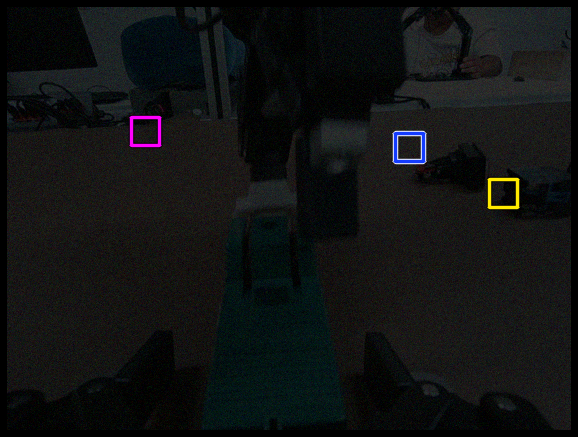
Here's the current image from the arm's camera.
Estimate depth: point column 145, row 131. 59.2cm.
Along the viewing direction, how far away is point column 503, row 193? 31.3cm.
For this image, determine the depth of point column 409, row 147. 45.7cm.
